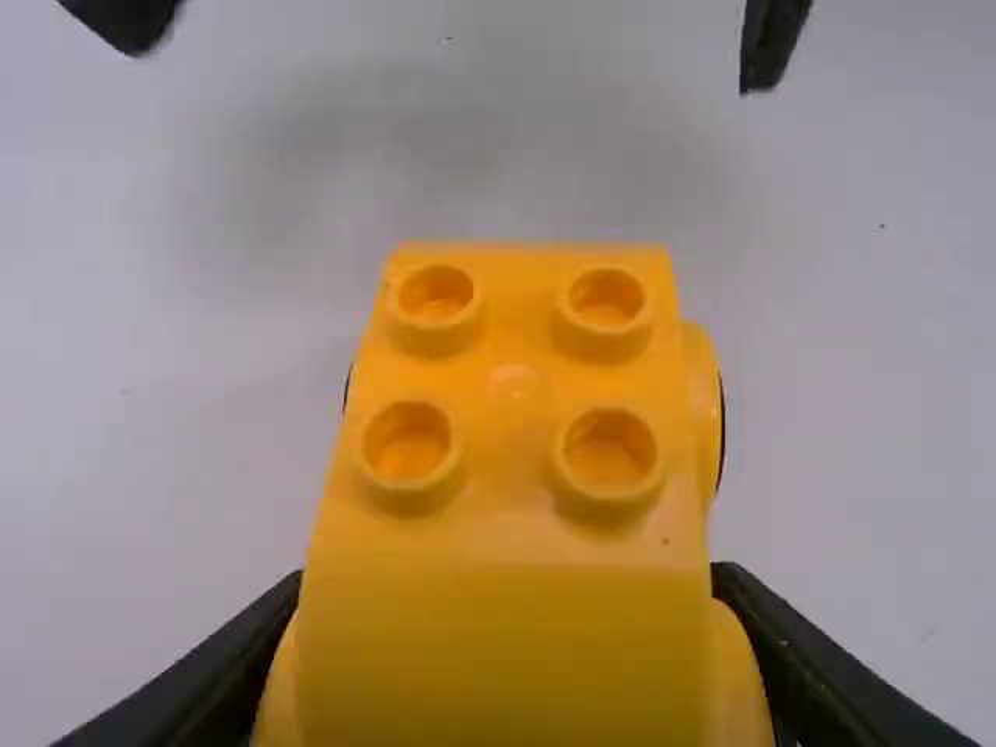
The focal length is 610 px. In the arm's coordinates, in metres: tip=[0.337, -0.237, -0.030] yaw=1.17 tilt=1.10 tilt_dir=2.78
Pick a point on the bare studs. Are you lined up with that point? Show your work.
Bare studs: pixel (609, 455)
Going straight down, the gripper lands at: (514, 599)
Gap right in the image ≈ 0.014 m
Gap up in the image ≈ 0.006 m
Image right, in the arm's axes = (cos(yaw), sin(yaw)) = (cos(1.17), sin(1.17)) = (0.390, 0.921)
Image up, in the arm's axes = (-sin(yaw), cos(yaw)) = (-0.921, 0.390)
Move = gap right * image right + gap up * image up = 0.014 * (0.390, 0.921) + 0.006 * (-0.921, 0.390) = (0.000, 0.015) m
New position = tip + move = (0.337, -0.237) + (0.000, 0.015) = (0.337, -0.222) m
Length of the move = sqrt(0.000^2 + 0.015^2) = 0.015 m
Lined up (within 0.02 m)? 0.015 < 0.02, so yes
